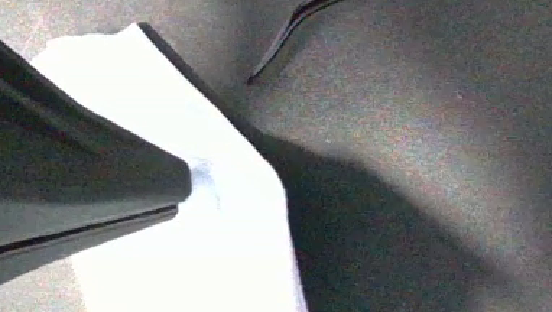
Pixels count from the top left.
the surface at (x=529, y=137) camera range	13 cm
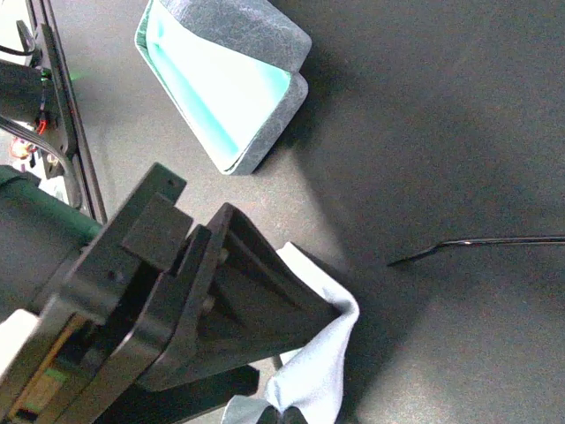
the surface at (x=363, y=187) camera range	18 cm
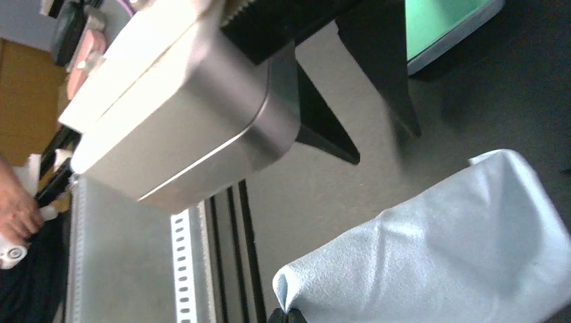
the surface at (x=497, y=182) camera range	14 cm
